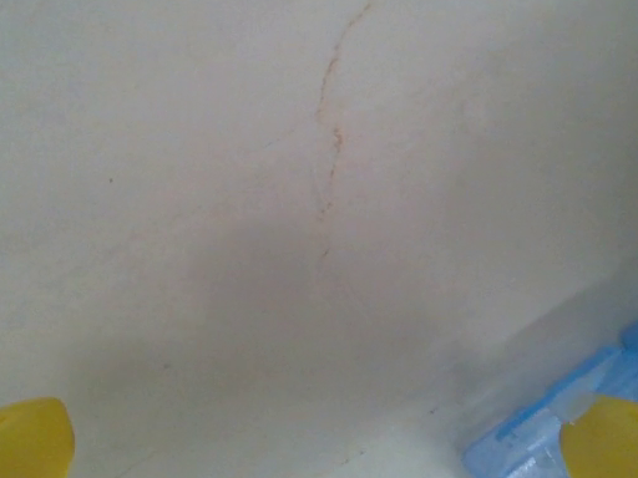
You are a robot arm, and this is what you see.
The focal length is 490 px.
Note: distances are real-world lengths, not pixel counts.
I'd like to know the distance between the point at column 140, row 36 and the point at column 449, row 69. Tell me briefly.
Around 85 millimeters.
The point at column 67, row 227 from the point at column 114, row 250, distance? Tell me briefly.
Just about 13 millimeters.
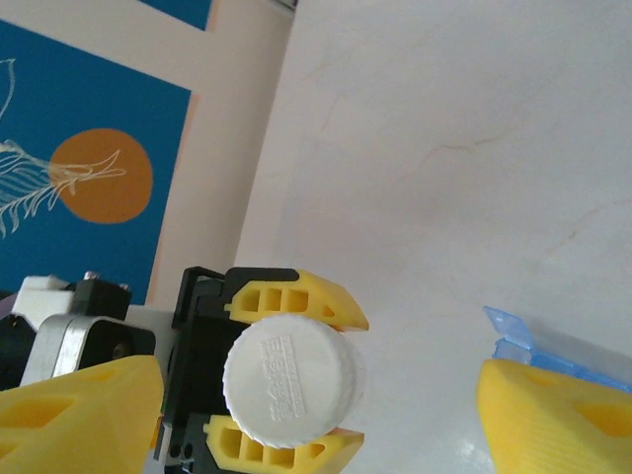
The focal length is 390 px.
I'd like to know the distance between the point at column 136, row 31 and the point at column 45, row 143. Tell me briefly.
Around 236 millimeters.
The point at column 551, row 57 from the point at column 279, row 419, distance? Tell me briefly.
Just about 350 millimeters.
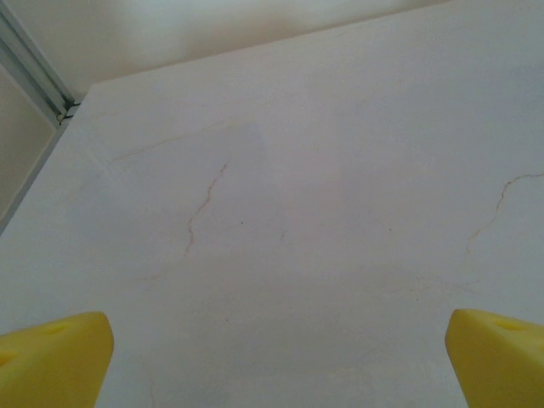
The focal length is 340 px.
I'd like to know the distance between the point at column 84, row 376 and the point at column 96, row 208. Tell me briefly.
Around 229 millimeters.
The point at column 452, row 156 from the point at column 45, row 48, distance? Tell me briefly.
Just about 504 millimeters.
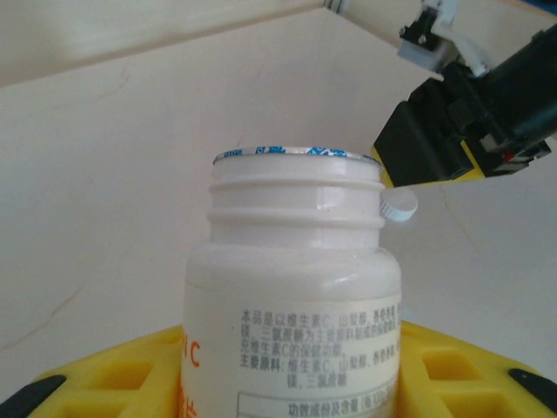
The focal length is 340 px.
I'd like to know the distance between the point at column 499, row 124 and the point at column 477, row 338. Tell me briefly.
Around 189 millimeters.
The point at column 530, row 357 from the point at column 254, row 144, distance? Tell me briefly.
Just about 331 millimeters.
